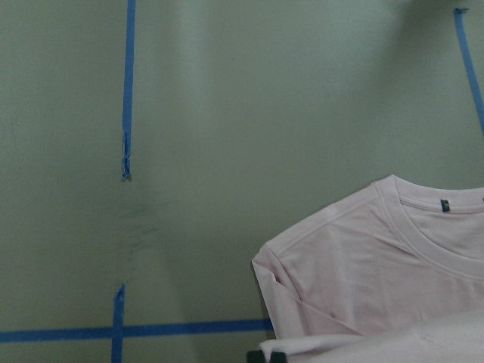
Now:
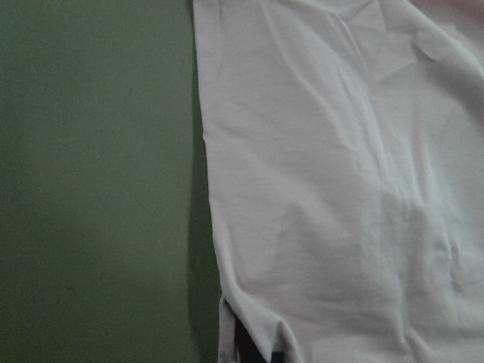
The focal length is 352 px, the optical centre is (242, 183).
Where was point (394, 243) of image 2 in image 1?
out of view
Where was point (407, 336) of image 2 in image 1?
out of view
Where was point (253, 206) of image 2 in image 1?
out of view
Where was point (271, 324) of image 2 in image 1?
out of view
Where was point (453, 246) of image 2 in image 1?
out of view
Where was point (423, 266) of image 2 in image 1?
out of view
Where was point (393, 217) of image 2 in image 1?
out of view
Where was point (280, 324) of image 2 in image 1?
out of view
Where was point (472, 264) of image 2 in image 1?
out of view
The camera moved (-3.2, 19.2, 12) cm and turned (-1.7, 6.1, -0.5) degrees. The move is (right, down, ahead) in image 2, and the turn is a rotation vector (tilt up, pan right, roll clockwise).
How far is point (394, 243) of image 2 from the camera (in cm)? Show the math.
Match in image 1: out of view, so can't triangulate
Depth ≈ 20.0 cm
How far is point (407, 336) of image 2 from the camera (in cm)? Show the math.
Match in image 1: out of view, so can't triangulate
Depth ≈ 18.9 cm
